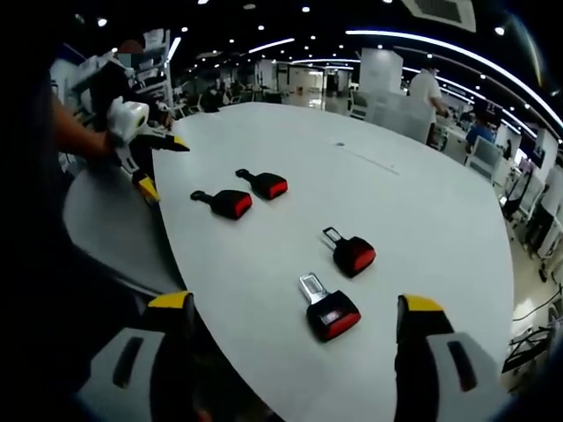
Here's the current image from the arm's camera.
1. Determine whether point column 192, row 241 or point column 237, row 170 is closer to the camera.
point column 192, row 241
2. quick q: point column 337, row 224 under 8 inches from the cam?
no
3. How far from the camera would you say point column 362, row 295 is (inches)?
8.5 inches
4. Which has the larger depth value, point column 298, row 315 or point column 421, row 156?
point column 421, row 156
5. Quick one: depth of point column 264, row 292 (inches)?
8.8 inches
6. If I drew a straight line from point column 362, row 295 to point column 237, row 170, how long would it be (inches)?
16.4 inches
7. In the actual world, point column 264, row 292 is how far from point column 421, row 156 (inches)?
32.3 inches
